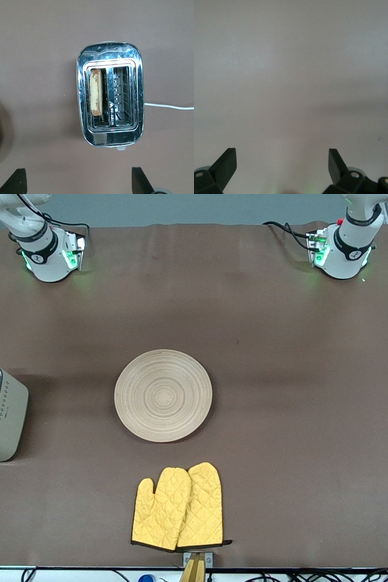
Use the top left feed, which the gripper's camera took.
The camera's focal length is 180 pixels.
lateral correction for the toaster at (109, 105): right
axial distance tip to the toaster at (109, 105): 26.0 cm
